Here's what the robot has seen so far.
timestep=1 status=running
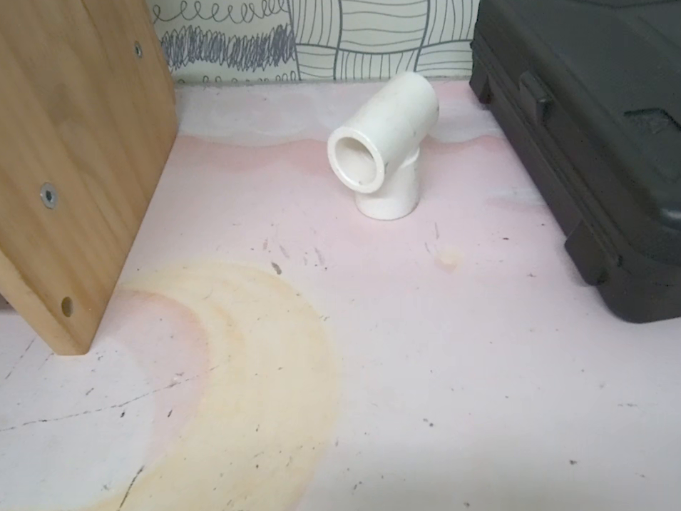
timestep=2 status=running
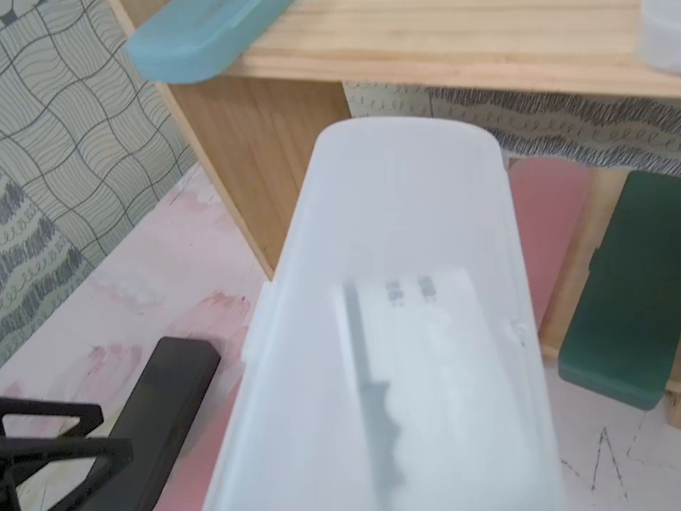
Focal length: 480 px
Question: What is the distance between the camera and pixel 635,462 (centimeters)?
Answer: 34.7 centimeters

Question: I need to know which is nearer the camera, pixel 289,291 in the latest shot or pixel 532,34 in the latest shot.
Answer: pixel 289,291 in the latest shot

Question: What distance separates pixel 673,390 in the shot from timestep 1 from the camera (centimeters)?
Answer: 18.7 centimeters

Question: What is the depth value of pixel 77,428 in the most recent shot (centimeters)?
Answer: 36.9 centimeters

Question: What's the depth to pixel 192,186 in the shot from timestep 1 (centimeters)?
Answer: 31.5 centimeters

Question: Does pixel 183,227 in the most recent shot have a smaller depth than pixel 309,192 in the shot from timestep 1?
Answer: no

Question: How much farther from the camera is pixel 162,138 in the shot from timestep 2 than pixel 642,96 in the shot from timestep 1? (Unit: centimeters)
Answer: 59.1 centimeters

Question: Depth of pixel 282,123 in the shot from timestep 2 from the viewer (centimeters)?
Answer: 47.7 centimeters

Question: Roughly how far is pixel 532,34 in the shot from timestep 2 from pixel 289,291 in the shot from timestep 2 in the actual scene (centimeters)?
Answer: 17.6 centimeters

